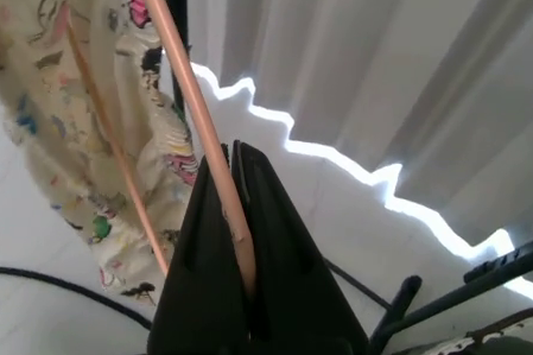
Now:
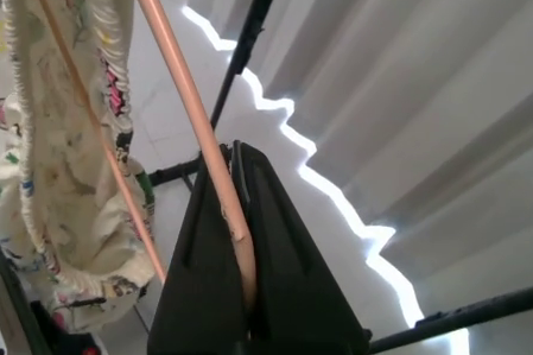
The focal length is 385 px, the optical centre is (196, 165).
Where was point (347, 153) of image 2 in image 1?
[324, 112]
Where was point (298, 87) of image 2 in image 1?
[249, 64]
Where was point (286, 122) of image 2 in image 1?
[253, 103]
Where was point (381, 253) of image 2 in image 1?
[396, 193]
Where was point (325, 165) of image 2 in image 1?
[309, 131]
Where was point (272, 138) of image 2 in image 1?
[246, 123]
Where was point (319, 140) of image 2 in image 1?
[292, 109]
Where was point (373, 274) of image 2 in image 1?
[397, 215]
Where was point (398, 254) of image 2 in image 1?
[413, 189]
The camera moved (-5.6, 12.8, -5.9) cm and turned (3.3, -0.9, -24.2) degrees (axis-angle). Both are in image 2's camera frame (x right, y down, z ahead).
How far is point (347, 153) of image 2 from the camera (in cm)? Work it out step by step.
Match in image 1: (324, 112)
Lens distortion: small
Corrected for the turn = (324, 112) rotated by (-3.3, 0.9, 24.2) degrees = (336, 192)
Parallax in y = 192 - 153 = 39 px
Pixels from centre = 192 - 165 = 27 px
Depth = (focal length * move down - pixels from centre * move ahead) / parallax = (385 * 12.8 - 27 * (-5.9)) / 39 = (4928 - (-159.3)) / 39 = 5087.3 / 39 = 130.4 cm
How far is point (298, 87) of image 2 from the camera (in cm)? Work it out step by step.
Match in image 1: (249, 64)
Lens distortion: small
Corrected for the turn = (249, 64) rotated by (-3.3, 0.9, 24.2) degrees = (286, 118)
Parallax in y = 118 - 87 = 31 px
Pixels from centre = 118 - 165 = -47 px
Depth = (focal length * move down - pixels from centre * move ahead) / parallax = (385 * 12.8 - (-47) * (-5.9)) / 31 = (4928 - 277.3) / 31 = 4650.7 / 31 = 150.0 cm
